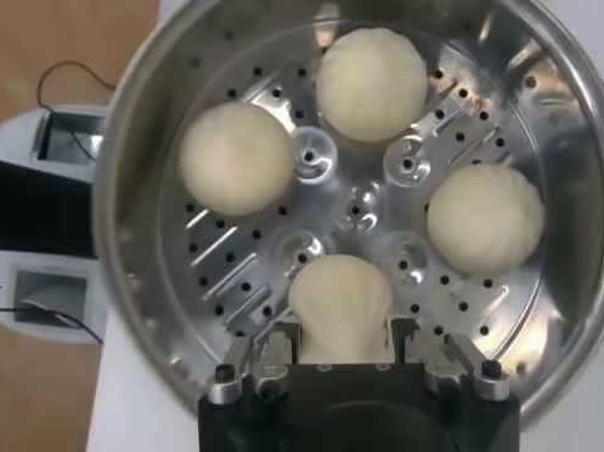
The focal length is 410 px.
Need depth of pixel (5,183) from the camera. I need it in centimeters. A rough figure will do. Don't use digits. seventy-five centimetres
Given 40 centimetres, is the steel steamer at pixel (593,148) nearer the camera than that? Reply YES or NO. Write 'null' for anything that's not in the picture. YES
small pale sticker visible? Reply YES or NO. NO
